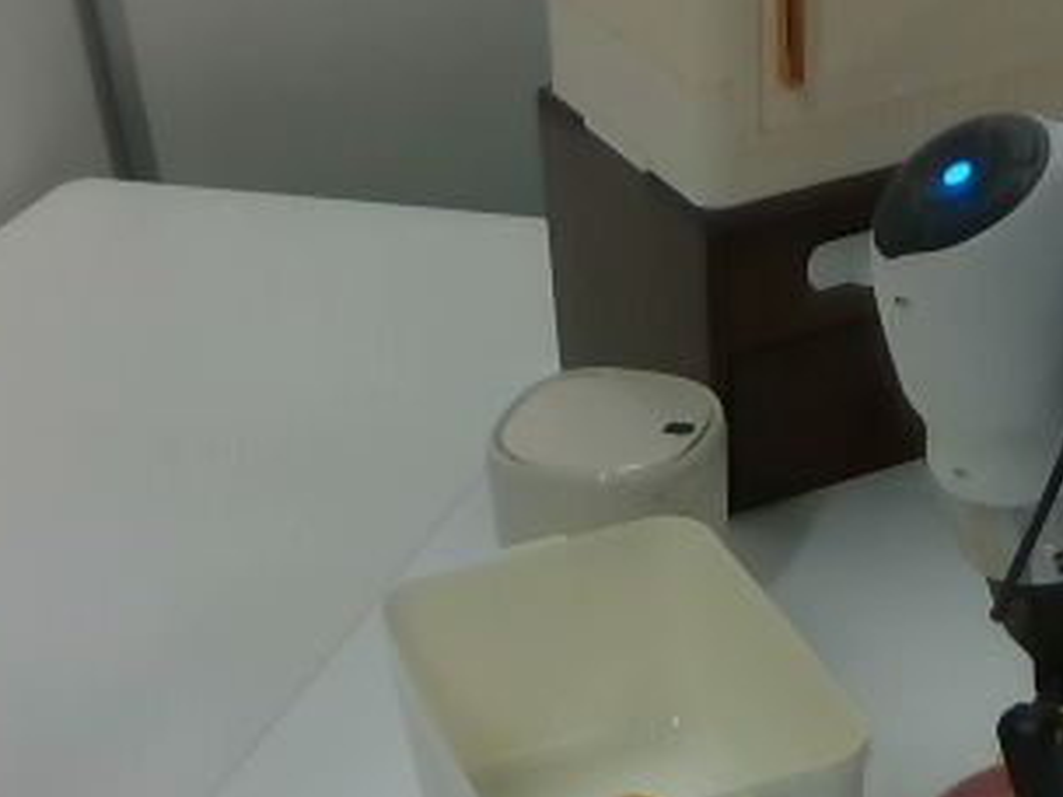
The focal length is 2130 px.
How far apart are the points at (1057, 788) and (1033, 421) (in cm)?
19.4
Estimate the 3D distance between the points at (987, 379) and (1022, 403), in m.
0.02
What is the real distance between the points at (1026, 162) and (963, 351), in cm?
7.0
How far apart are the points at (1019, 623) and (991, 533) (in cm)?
6.7
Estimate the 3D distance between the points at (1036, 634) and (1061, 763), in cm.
6.0
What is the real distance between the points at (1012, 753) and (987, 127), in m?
0.28
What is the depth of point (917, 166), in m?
0.78
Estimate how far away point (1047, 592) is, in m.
0.88
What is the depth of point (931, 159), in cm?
78.2
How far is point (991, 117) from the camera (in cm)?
78.1
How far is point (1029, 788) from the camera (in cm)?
95.1
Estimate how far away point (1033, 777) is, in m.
0.94
